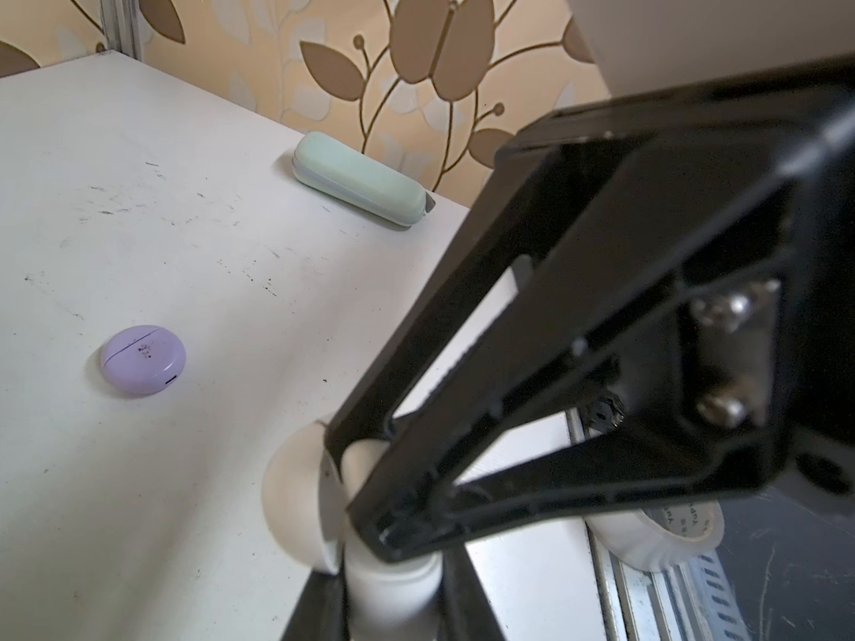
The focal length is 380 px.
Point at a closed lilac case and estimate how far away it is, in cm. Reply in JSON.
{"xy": [142, 360], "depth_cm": 25.6}
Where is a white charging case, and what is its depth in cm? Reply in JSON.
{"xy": [393, 618], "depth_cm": 7.3}
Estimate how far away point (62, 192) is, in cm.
35.4
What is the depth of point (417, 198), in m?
0.498
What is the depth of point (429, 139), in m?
0.637
